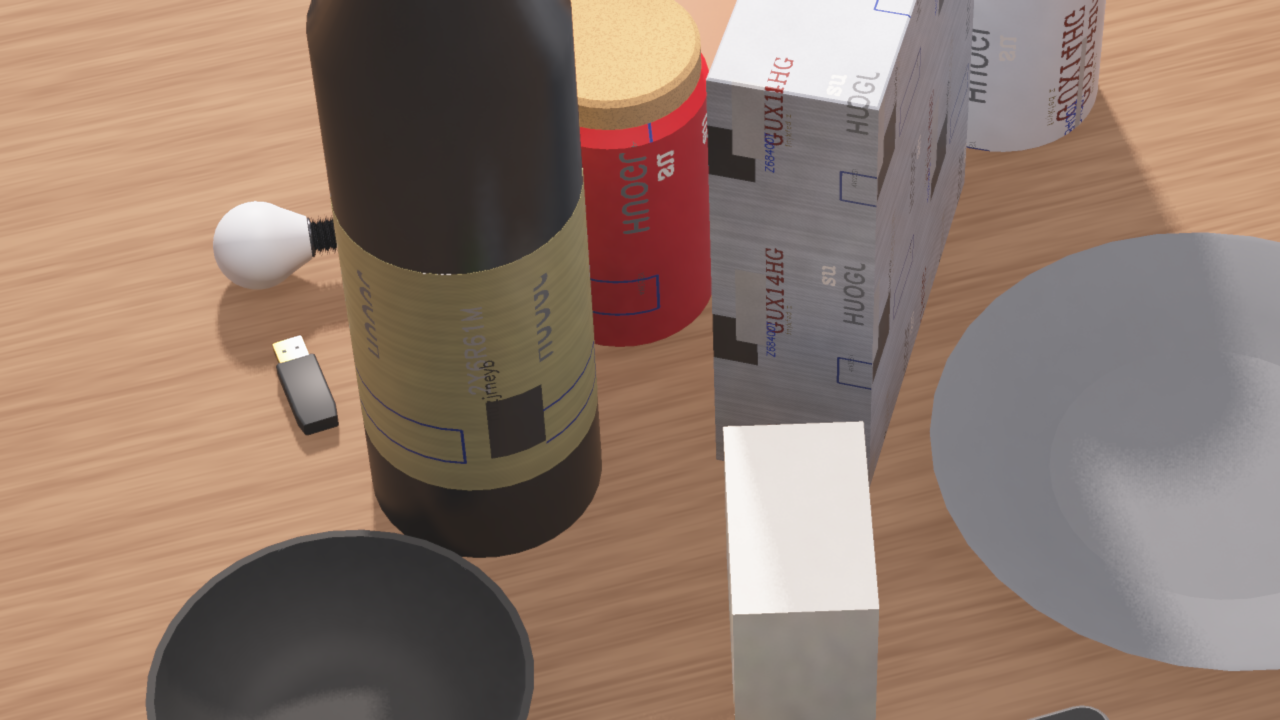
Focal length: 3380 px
How far back from the lens is the jar located at (643, 167)? Roughly is fine. Say it as you would aloud.
Answer:
one hundred twenty-five centimetres
The bulb located at (268, 243) is how far from the plug located at (305, 387)? Roughly is fine. Say it as you would aloud.
Answer:
six centimetres
Please report how much more distance separates the camera from the plug located at (305, 387) than from the spot at (378, 173). Roughly is fine. Say it as you would aloud.
Answer:
nineteen centimetres
Work out how far the box located at (830, 202) is from the camera's viewpoint. Roughly is fine. Say it as you would aloud.
Answer:
one hundred sixteen centimetres
Can you tell me which is farther away, the spot at (111, 114) or the spot at (564, 290)?
Answer:
the spot at (111, 114)
The bulb located at (268, 243) — depth? Roughly is fine. Say it as you would aloud.
Answer:
one hundred thirty-three centimetres
Give me the depth of the spot at (1142, 594). Roughly is fine. Say it as you would aloud.
Answer:
one hundred twenty-three centimetres
distance camera the spot at (305, 451)
Roughly is fine. Say it as you would aloud.
Answer:
one hundred thirty centimetres
